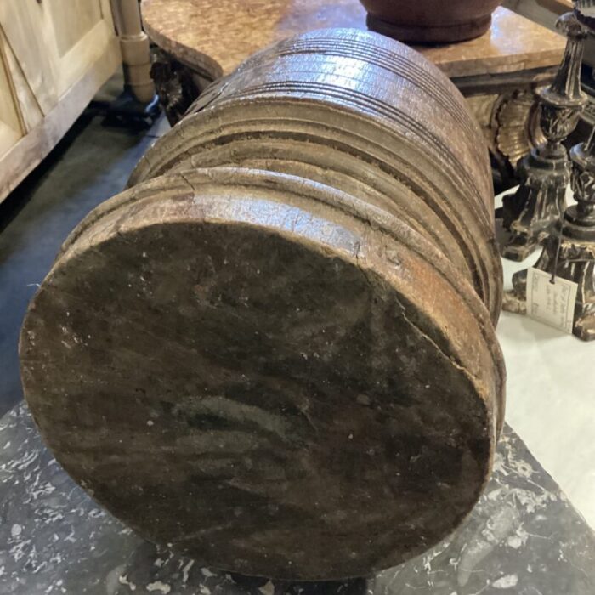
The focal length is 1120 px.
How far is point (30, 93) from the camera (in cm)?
163.9
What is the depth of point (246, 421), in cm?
96.5
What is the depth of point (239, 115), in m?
1.02
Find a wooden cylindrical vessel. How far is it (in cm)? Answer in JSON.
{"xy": [284, 319], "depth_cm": 91.4}
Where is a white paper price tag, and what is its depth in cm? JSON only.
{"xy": [551, 299], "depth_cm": 138.9}
